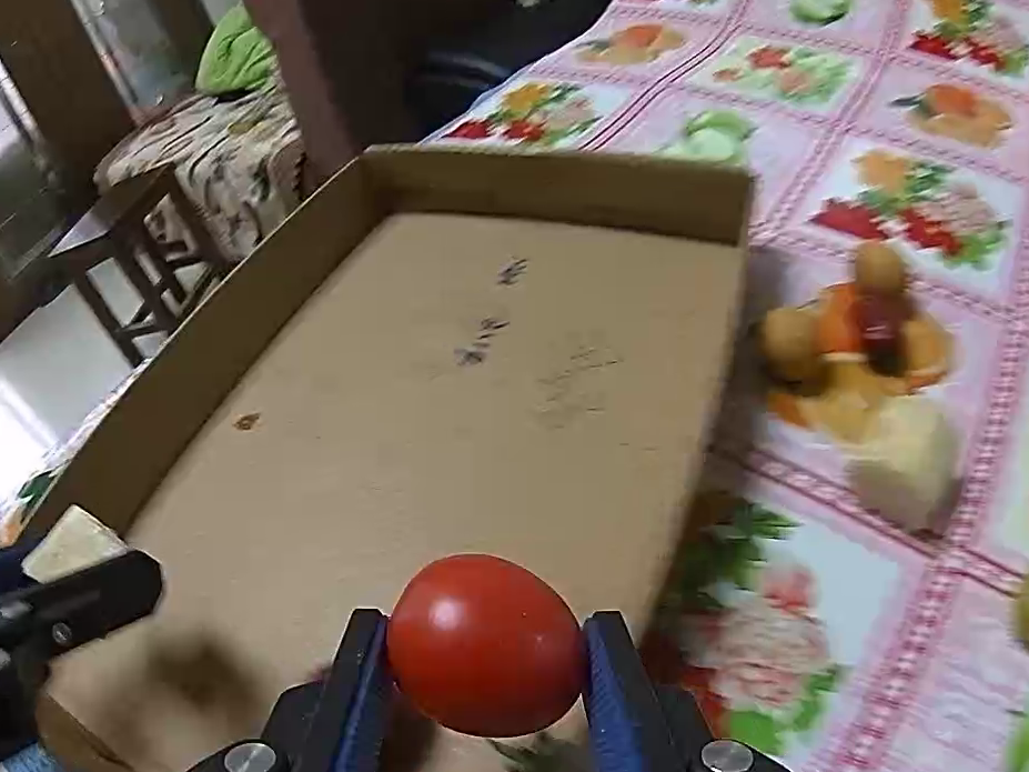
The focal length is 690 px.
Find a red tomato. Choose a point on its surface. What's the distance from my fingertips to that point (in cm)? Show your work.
Where the fingertips would meet: pixel (488, 641), depth ~ 12.9 cm
Red tomato: pixel (485, 649), depth ~ 10.6 cm
Ahead = object depth - fingertip depth = 10.6 - 12.9 = -2.3 cm
Right of the fingertips ~ -0.1 cm
Down from the fingertips ~ -0.5 cm
Total distance = sqrt(ahead**2 + right**2 + down**2) = sqrt((-2.3)**2 + (-0.1)**2 + (-0.5)**2) = 2.4 cm
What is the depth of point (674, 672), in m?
0.17
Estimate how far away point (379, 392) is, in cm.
26.4
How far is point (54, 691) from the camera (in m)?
0.21
